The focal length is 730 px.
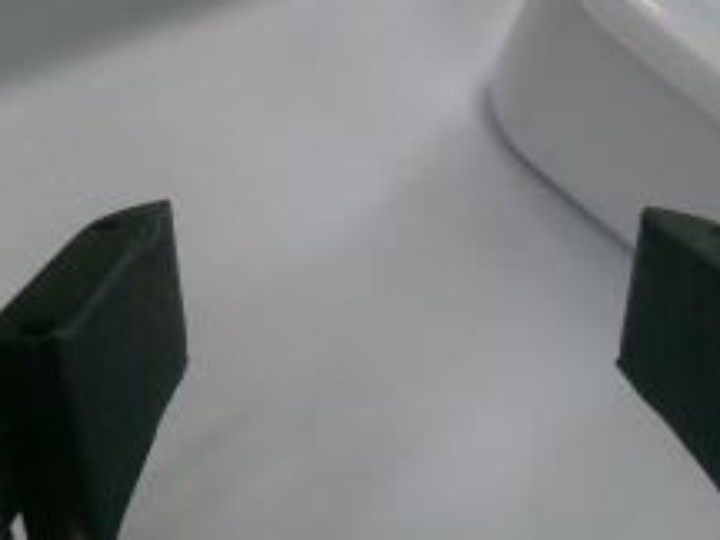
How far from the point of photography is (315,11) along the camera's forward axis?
0.667ft

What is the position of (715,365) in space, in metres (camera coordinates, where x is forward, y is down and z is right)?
(0.087, 0.011, 0.043)

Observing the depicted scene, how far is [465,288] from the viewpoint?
0.18m

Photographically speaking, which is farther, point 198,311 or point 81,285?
point 198,311

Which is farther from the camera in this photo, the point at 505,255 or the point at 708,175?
the point at 505,255

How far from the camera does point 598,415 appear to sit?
170 mm

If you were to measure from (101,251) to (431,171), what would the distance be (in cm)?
11.5

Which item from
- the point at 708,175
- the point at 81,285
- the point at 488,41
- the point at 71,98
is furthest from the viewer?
the point at 488,41

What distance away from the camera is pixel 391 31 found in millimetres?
206

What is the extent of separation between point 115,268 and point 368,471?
0.285ft

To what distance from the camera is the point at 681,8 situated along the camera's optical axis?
0.450 feet

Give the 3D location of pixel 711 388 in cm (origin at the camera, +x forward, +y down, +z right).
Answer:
(8.8, 1.4, 4.3)

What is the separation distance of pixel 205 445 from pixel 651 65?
11.7 centimetres

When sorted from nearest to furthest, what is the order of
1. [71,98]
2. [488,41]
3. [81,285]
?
[81,285], [71,98], [488,41]

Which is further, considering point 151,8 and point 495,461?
point 151,8

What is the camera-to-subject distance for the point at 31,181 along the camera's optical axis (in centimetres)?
16.6

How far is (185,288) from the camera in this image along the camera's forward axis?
16.3cm

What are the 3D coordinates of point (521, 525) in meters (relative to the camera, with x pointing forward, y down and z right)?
(0.156, 0.055, 0.035)

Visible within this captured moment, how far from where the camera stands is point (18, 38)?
0.18 m

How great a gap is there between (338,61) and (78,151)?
7.2 centimetres

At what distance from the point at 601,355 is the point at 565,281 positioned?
20 mm

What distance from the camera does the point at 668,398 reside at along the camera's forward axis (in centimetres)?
9.6

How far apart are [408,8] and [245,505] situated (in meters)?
0.14
